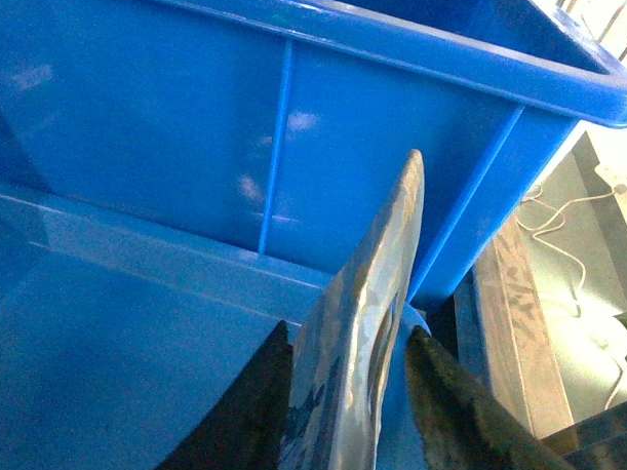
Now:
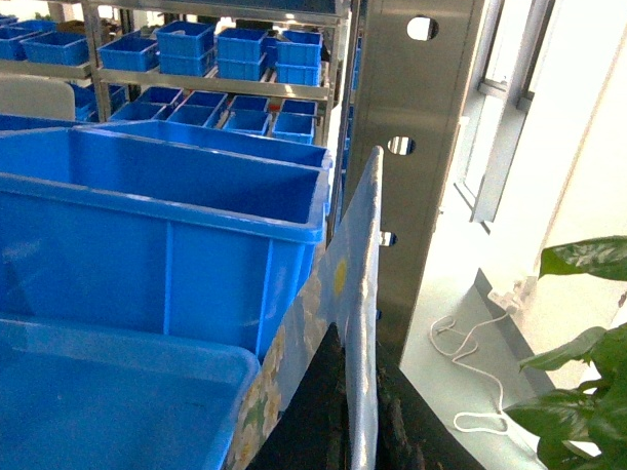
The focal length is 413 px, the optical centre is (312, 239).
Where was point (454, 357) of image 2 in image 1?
[535, 232]
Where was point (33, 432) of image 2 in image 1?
[64, 403]
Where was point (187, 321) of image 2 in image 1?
[299, 234]
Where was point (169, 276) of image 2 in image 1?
[278, 158]
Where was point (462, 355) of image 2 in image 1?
[544, 231]
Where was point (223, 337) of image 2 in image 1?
hidden
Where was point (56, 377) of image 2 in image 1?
[94, 300]
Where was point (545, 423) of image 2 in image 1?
out of view
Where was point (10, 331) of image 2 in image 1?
[18, 215]
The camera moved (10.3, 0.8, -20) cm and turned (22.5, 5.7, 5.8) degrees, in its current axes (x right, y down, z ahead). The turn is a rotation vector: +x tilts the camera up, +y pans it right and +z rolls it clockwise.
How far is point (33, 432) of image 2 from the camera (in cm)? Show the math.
Same point in image 1: (64, 403)
Lens distortion: small
With the camera's turn undone = (64, 403) rotated by (-22.5, -5.7, -5.8) degrees = (-57, 710)
Shift in y = 710 - 432 = 278 px
Pixels from centre = 710 - 239 = 471 px
Depth = (focal length · move down - pixels from centre · move ahead) / shift = (413 · 0.8 - 471 · (-20)) / 278 = (330.4 - (-9420)) / 278 = 9750.4 / 278 = 35.1 cm
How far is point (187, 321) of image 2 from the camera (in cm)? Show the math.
Same point in image 1: (299, 234)
Lens distortion: small
With the camera's turn undone = (299, 234) rotated by (-22.5, -5.7, -5.8) degrees = (263, 409)
Shift in y = 409 - 321 = 88 px
Pixels from centre = 409 - 239 = 170 px
Depth = (focal length · move down - pixels from centre · move ahead) / shift = (413 · 0.8 - 170 · (-20)) / 88 = (330.4 - (-3400)) / 88 = 3730.4 / 88 = 42.4 cm
